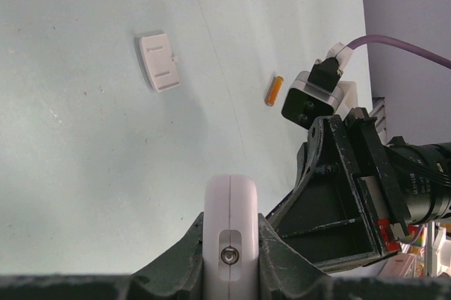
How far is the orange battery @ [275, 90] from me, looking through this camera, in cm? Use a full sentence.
The distance between the lens and the orange battery @ [275, 90] is 43.1 cm.
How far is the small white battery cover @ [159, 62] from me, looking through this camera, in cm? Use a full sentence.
The distance between the lens and the small white battery cover @ [159, 62] is 30.2 cm.
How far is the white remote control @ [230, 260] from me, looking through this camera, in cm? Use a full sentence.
The distance between the lens and the white remote control @ [230, 260] is 9.1 cm.
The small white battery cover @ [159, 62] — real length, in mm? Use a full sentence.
Tip to tip, the small white battery cover @ [159, 62] measures about 49 mm.
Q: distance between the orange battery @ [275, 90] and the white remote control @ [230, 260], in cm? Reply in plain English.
Straight-line distance, the orange battery @ [275, 90] to the white remote control @ [230, 260]: 37.1 cm.
